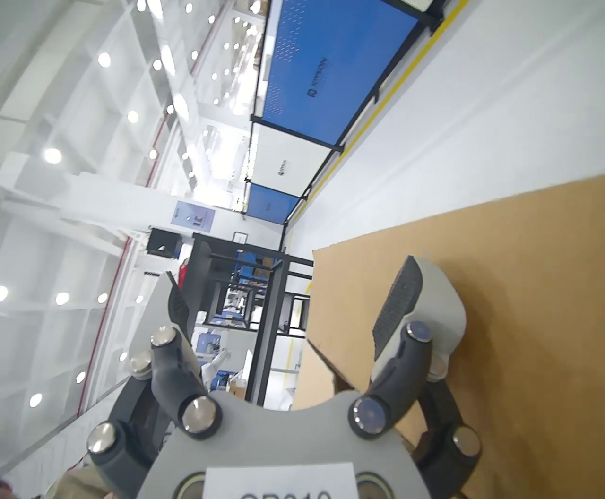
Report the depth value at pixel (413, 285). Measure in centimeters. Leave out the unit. 8.6
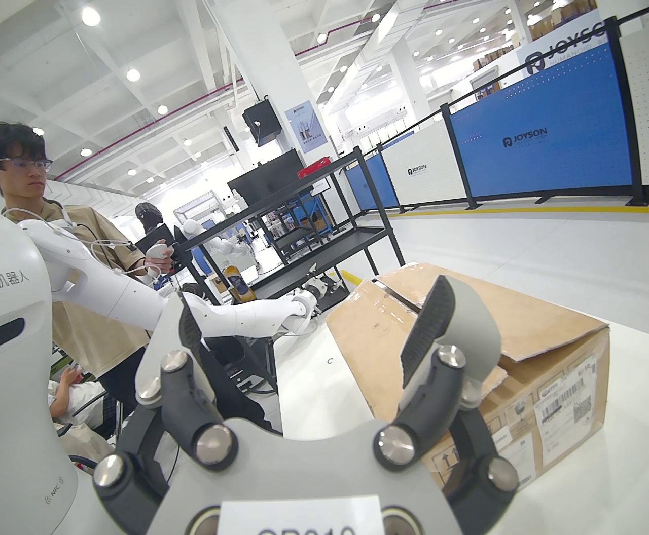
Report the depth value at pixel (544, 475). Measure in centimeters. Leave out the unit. 24.1
